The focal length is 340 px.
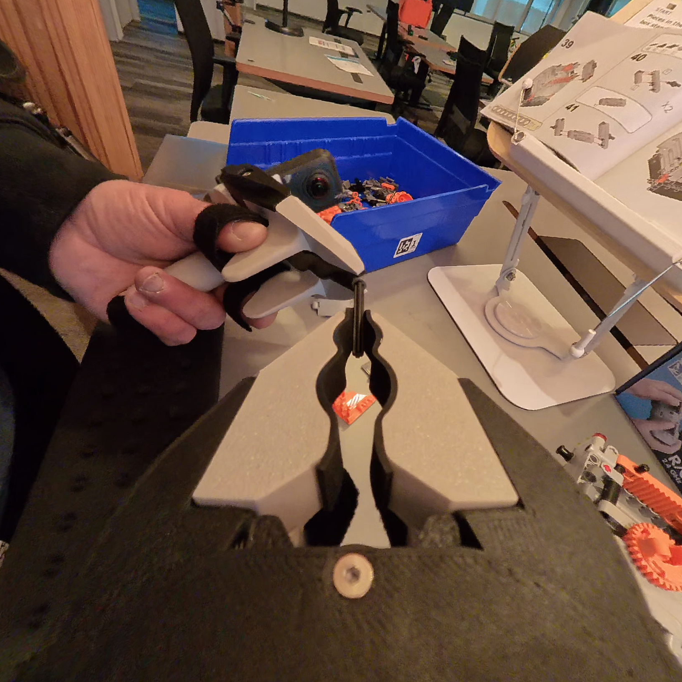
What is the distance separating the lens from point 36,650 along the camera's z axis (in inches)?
6.47

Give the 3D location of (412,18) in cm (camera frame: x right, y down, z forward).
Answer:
(94.3, -412.0, 432.4)

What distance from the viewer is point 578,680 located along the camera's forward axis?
1.51 inches

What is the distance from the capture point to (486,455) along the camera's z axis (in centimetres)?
7.0

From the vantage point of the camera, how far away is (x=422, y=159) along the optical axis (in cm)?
52.2

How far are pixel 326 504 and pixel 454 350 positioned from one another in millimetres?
323

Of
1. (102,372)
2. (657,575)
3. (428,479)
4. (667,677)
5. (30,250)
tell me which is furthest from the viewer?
(102,372)

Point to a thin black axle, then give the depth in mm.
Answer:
(358,326), 129 mm

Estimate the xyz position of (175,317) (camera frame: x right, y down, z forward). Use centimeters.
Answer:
(-10.5, -1.5, 22.1)

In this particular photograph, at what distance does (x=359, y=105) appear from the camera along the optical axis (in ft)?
5.95

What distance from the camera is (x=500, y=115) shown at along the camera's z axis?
361 mm

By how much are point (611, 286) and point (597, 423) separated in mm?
309

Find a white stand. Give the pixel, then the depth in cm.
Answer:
[520,334], 39.0 cm

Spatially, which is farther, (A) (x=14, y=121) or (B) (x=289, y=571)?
(A) (x=14, y=121)

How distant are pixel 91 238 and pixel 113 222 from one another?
0.064 ft

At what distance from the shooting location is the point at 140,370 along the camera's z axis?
0.27 m

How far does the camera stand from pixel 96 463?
0.728ft

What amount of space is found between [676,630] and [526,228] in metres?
0.37

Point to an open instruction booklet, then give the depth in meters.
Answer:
[649, 118], 0.259 meters

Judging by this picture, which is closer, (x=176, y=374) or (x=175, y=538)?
(x=175, y=538)
